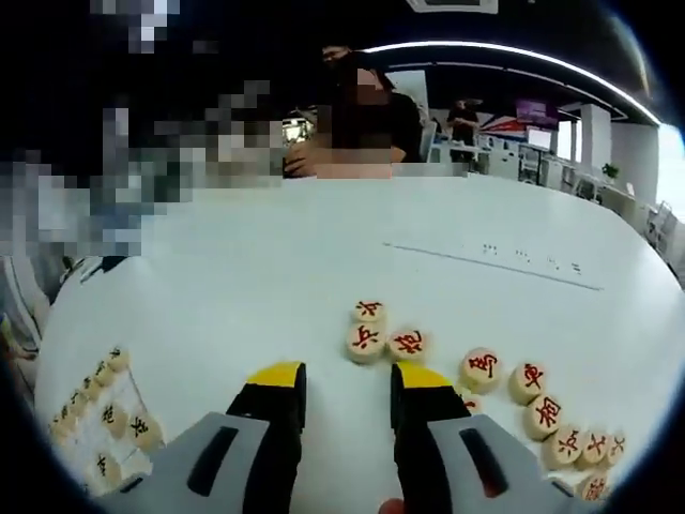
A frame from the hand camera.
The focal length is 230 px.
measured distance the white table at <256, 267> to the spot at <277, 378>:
18.5 centimetres
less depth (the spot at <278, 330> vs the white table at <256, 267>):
the spot at <278, 330>
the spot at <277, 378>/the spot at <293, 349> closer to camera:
the spot at <277, 378>
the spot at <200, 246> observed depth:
32.4 centimetres
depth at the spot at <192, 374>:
12.2 centimetres
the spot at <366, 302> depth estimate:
16.3 centimetres
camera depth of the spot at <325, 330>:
15.8 centimetres
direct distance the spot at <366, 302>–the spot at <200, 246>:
31.3 centimetres
